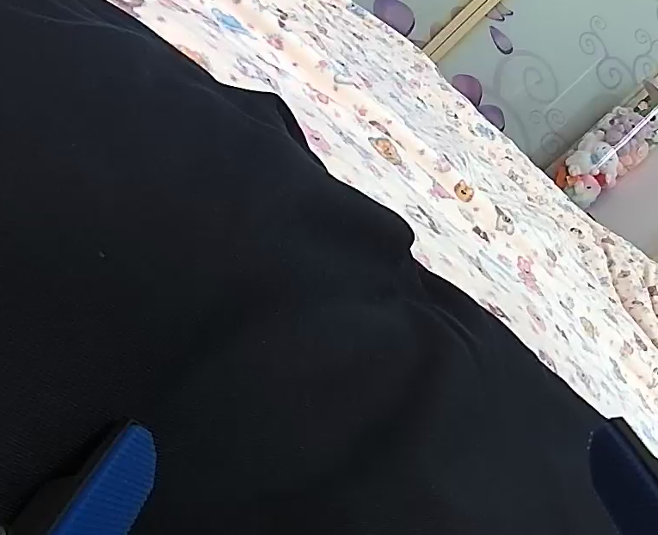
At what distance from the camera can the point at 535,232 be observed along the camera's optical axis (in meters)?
0.765

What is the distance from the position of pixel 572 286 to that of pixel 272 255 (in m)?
0.601

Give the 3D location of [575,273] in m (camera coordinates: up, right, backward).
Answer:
(-0.008, 0.414, -0.823)

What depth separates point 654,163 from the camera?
196.4cm

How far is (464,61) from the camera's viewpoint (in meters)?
2.135

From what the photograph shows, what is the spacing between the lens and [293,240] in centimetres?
19.2

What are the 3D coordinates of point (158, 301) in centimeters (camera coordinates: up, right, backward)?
(-0.9, -4.5, -13.3)

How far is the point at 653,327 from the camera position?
998mm

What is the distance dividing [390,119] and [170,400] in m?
0.474

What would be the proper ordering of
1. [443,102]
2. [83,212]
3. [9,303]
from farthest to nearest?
[443,102]
[83,212]
[9,303]

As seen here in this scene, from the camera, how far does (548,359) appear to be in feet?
1.295

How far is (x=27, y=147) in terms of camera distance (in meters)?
0.122

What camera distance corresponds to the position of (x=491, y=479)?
0.182 metres

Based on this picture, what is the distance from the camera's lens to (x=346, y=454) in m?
0.151

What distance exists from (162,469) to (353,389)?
77 millimetres

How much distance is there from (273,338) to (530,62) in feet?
7.723

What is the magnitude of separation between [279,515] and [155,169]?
4.17 inches

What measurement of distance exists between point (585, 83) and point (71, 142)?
2.511 meters

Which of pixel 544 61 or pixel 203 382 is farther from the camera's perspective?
pixel 544 61

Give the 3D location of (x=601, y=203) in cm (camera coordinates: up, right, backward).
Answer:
(29.3, 120.7, -212.0)

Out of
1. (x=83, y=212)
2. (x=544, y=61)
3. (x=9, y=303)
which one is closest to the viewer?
(x=9, y=303)

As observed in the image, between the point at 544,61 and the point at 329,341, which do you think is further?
the point at 544,61

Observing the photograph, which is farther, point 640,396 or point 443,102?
point 443,102
